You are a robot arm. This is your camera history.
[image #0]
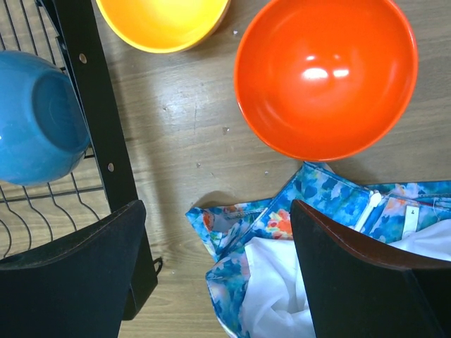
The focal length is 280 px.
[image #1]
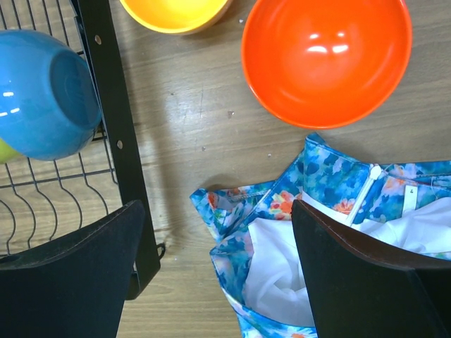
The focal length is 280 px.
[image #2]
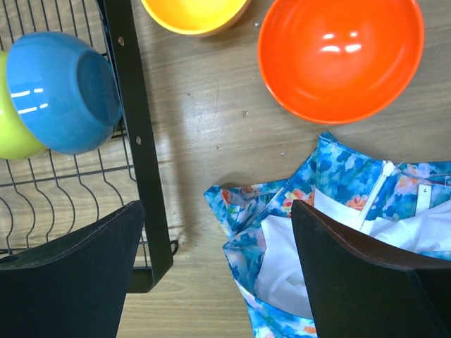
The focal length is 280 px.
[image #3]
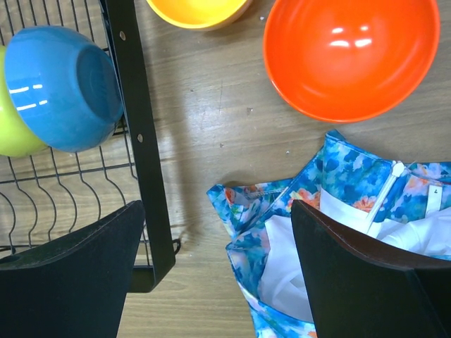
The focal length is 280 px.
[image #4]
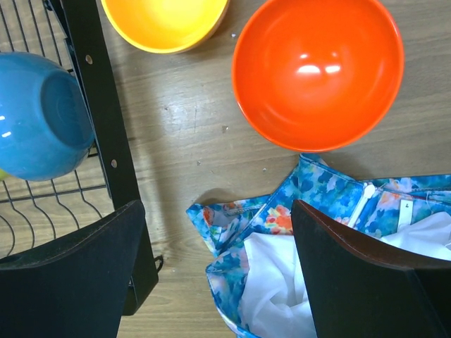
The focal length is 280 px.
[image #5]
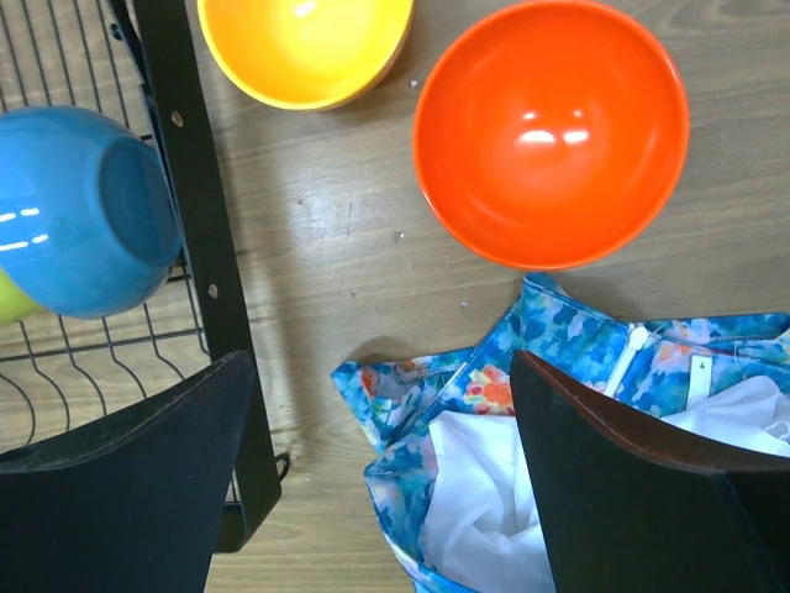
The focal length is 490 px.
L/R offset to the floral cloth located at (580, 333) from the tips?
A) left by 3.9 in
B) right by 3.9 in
B
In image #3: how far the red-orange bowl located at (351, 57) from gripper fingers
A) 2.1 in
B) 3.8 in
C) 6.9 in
C
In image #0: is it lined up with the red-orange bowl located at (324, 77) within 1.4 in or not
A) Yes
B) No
B
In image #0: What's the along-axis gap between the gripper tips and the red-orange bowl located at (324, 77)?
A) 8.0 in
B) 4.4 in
B
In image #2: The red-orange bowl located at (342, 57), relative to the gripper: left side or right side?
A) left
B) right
B
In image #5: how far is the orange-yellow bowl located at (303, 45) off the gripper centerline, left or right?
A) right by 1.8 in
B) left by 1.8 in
B
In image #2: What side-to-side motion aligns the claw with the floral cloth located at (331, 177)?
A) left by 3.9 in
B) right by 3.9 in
B
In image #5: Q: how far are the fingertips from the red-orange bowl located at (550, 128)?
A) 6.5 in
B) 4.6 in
A
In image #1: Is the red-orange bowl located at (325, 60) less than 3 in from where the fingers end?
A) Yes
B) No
B
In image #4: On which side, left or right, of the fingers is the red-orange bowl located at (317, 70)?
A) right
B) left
A
